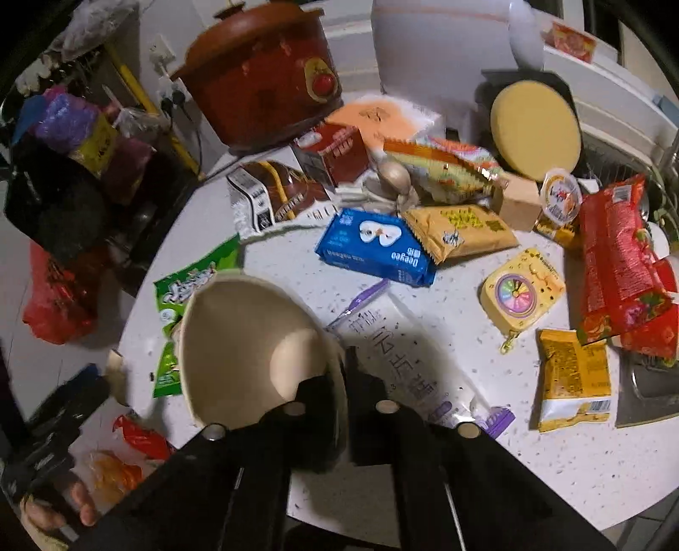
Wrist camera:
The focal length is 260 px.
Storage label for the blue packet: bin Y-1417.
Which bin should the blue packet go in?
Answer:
Bin Y-1417
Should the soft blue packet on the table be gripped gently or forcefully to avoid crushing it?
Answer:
Gently
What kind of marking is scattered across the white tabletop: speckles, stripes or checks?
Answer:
Speckles
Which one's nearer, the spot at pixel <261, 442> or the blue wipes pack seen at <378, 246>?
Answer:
spot at pixel <261, 442>
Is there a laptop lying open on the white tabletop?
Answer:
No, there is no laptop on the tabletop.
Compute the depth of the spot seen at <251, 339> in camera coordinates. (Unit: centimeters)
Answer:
13.7
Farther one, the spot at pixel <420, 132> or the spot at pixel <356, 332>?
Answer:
spot at pixel <420, 132>
